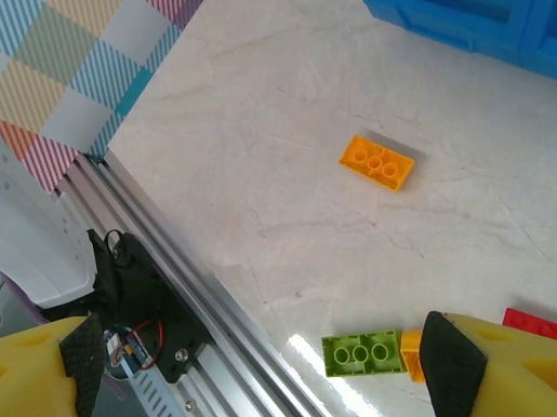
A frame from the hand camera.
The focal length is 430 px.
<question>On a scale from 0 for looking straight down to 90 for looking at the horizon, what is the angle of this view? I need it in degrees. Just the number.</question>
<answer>34</answer>
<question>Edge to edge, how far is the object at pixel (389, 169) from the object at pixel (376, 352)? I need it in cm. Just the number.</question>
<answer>11.6</answer>
